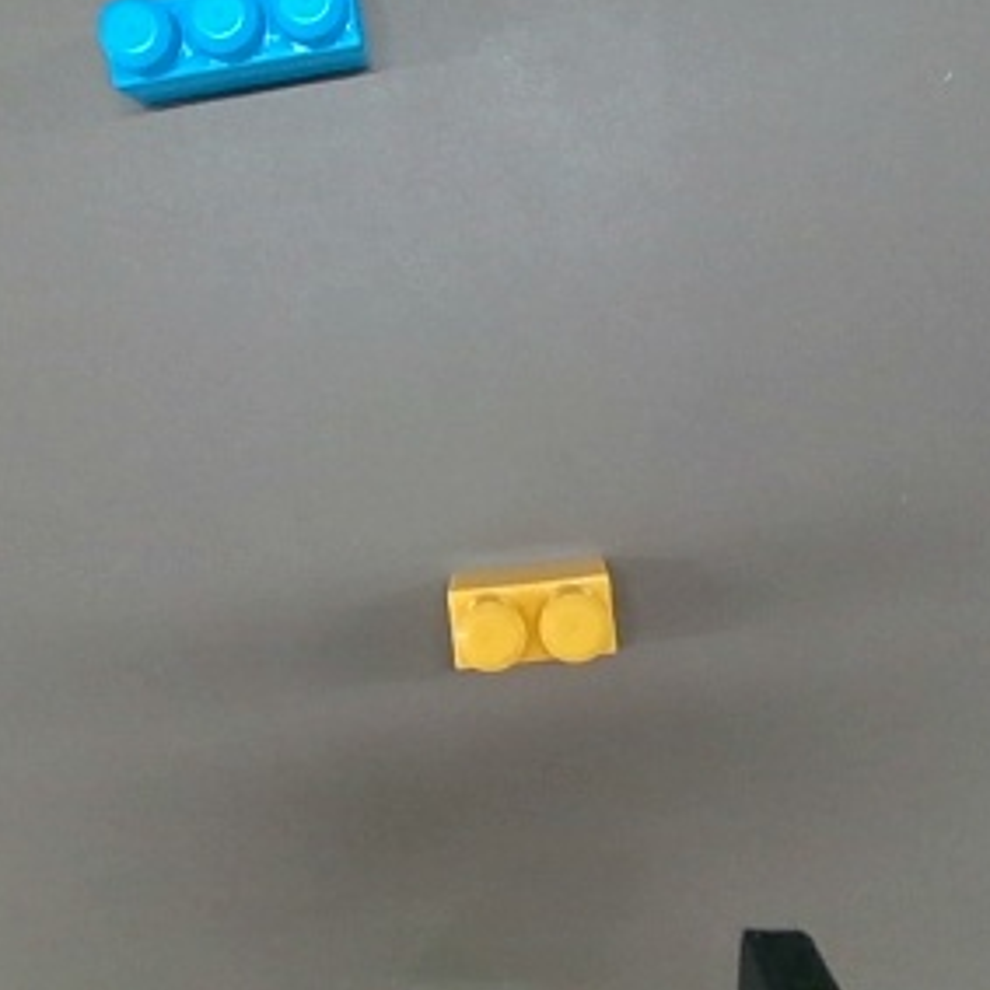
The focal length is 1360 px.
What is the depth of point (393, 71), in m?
0.536
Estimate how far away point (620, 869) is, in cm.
56.5
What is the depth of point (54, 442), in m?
0.555
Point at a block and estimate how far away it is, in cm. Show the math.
Position in the image: (229, 33)
Opposite edges: (105, 56), (357, 12)
Span in the image = √((357 - 105)² + (56 - 12)²) = 256 px
True span ≈ 9.3 cm
Depth = focal length × true span / span in the image = 1360 × 9.3 / 256 = 49.4 cm
